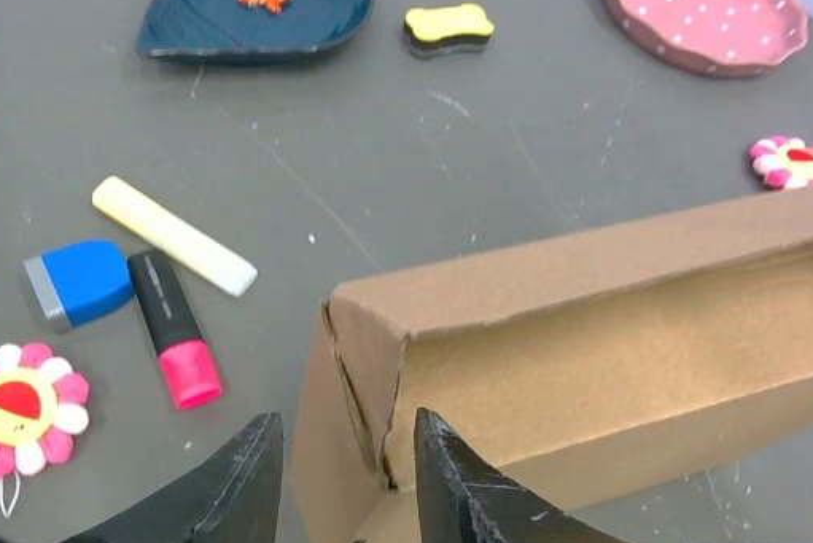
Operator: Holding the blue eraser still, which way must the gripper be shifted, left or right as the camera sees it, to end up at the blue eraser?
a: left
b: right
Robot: a: left
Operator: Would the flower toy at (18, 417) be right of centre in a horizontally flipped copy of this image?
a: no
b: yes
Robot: b: yes
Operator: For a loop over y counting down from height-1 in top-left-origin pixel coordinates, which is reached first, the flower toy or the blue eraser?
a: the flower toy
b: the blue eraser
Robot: a: the flower toy
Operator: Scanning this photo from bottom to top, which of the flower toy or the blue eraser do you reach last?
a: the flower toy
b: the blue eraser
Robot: b: the blue eraser
